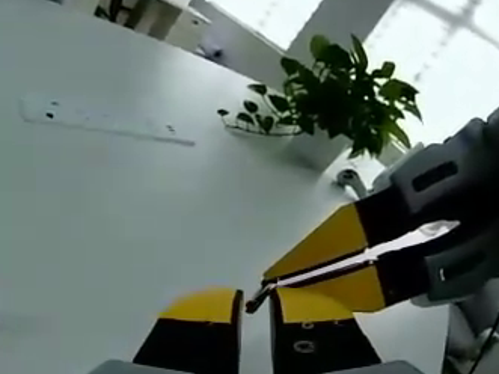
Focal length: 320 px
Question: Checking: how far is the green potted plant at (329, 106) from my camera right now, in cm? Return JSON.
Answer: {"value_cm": 76.8}

